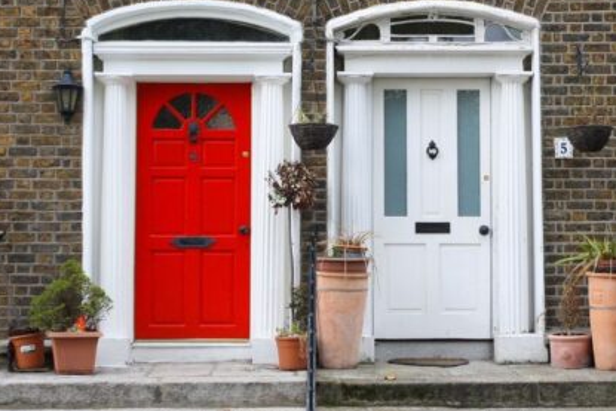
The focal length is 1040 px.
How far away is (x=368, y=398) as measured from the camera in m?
7.00

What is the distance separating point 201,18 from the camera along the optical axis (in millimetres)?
8053

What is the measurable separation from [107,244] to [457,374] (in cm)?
281

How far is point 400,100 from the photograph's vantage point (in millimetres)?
8210

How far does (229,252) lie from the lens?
8.17 meters

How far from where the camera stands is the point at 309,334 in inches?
269

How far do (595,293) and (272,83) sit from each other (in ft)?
9.45

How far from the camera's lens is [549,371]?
739cm

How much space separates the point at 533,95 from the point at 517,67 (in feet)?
0.84

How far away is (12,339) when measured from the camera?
298 inches

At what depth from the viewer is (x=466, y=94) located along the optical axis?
26.9 ft

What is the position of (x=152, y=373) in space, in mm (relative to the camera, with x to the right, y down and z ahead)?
(-1120, 1205, 7498)

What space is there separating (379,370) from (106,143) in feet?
8.86

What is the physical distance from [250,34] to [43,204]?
2054 millimetres

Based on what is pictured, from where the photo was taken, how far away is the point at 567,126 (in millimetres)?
7919

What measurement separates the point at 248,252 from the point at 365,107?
1.46 meters

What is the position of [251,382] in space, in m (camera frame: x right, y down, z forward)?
(-0.39, 1.21, 7.13)

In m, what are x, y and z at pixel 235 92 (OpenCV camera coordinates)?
(-0.58, -0.89, 8.20)
